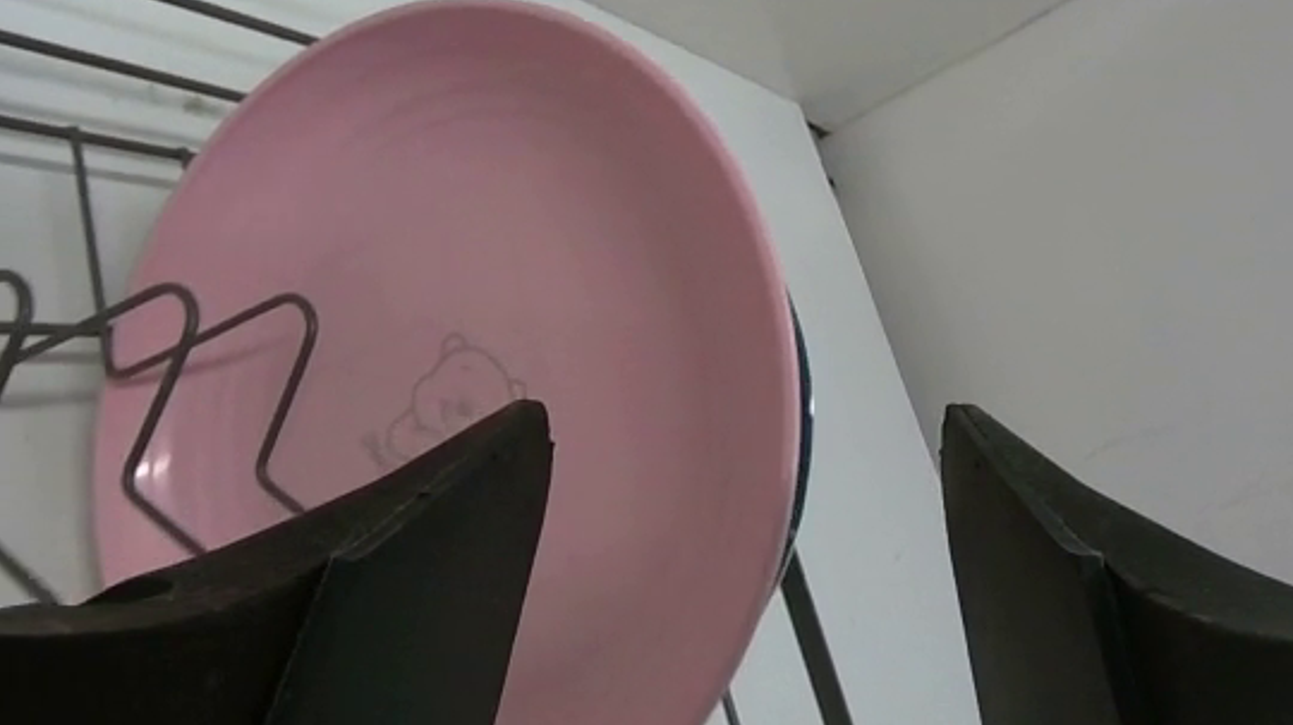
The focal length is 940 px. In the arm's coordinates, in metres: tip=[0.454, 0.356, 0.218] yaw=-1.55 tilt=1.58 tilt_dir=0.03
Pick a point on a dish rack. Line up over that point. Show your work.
Dish rack: pixel (29, 338)
Spot straight below the gripper: (183, 692)
Gap right in the image ≈ -0.074 m
Gap up in the image ≈ 0.074 m
Image right, in the arm's axes = (cos(yaw), sin(yaw)) = (cos(-1.55), sin(-1.55)) = (0.021, -1.000)
Image up, in the arm's axes = (-sin(yaw), cos(yaw)) = (1.000, 0.021)
Move = gap right * image right + gap up * image up = -0.074 * (0.021, -1.000) + 0.074 * (1.000, 0.021) = (0.072, 0.076) m
Goal = tip + move = (0.454, 0.356) + (0.072, 0.076) = (0.526, 0.432) m
Distance to move = sqrt(0.072^2 + 0.076^2) = 0.105 m
Lined up before the move (within 0.02 m)? 0.105 >= 0.02, so no
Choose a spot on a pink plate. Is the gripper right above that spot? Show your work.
Pink plate: pixel (499, 202)
Spot straight below the gripper: (183, 692)
Gap right in the image ≈ -0.016 m (measured parallel to the ground, though from here the point appears right of the landing spot)
Gap up in the image ≈ 0.086 m
Image right, in the arm's axes = (cos(yaw), sin(yaw)) = (cos(-1.55), sin(-1.55)) = (0.021, -1.000)
Image up, in the arm's axes = (-sin(yaw), cos(yaw)) = (1.000, 0.021)
Move = gap right * image right + gap up * image up = -0.016 * (0.021, -1.000) + 0.086 * (1.000, 0.021) = (0.086, 0.018) m
Goal = tip + move = (0.454, 0.356) + (0.086, 0.018) = (0.540, 0.374) m
Distance to move = sqrt(0.086^2 + 0.018^2) = 0.088 m
Lined up (within 0.02 m)? 0.088 >= 0.02, so no
